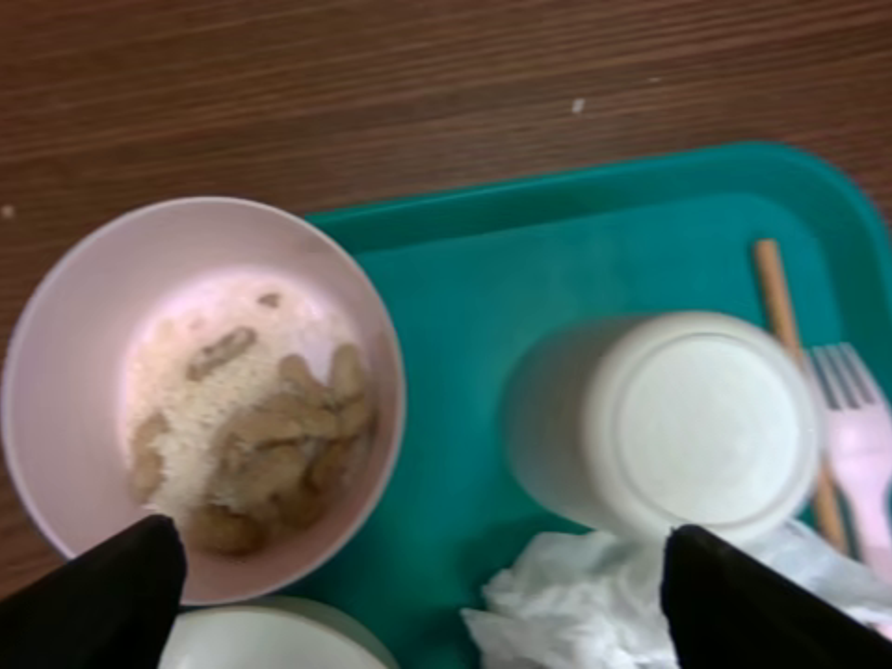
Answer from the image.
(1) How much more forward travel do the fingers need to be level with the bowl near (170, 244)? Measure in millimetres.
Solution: 119 mm
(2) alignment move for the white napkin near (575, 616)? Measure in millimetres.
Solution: right: 47 mm, then down: 88 mm
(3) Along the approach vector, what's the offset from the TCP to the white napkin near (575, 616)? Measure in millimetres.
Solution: 59 mm
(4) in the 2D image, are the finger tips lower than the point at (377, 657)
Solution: no
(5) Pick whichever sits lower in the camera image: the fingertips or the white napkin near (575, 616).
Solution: the white napkin near (575, 616)
